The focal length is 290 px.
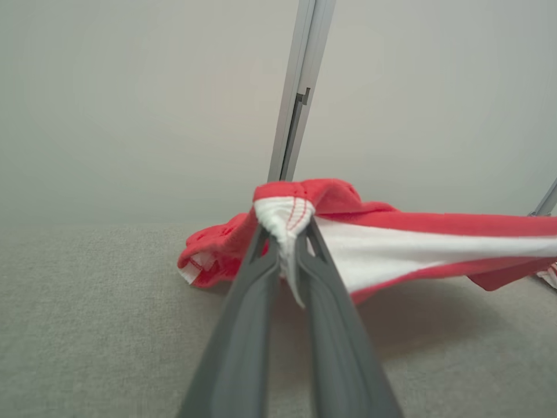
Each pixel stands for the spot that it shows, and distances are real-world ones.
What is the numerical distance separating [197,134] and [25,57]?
28.5cm

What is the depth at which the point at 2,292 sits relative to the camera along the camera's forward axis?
23.1cm

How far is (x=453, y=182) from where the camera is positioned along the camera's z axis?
847mm

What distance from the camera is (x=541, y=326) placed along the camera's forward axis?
277mm

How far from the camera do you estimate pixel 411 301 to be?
0.925 feet

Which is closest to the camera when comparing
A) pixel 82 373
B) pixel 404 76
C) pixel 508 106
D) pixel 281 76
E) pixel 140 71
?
pixel 82 373

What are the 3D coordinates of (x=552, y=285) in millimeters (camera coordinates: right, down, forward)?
(351, 100, 336)

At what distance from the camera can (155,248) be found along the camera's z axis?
30.9cm

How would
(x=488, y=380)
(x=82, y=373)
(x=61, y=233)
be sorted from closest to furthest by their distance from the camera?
(x=82, y=373) → (x=488, y=380) → (x=61, y=233)

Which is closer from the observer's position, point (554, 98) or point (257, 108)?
point (257, 108)

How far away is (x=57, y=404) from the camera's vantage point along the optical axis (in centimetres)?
16.8

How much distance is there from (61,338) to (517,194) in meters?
1.29

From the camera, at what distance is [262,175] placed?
0.66 meters

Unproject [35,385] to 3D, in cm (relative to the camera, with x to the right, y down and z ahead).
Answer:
(-14.7, 10.7, 17.5)

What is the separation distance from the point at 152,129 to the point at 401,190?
661mm

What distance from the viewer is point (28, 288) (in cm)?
23.9

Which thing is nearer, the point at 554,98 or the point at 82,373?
the point at 82,373

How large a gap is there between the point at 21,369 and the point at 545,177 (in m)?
1.40

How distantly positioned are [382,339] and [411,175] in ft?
2.15

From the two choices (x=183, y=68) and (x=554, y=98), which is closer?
(x=183, y=68)

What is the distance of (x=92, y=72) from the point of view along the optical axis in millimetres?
475

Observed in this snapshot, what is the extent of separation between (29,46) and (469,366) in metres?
0.70

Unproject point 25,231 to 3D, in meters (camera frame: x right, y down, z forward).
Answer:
(-0.270, 0.024, 0.311)
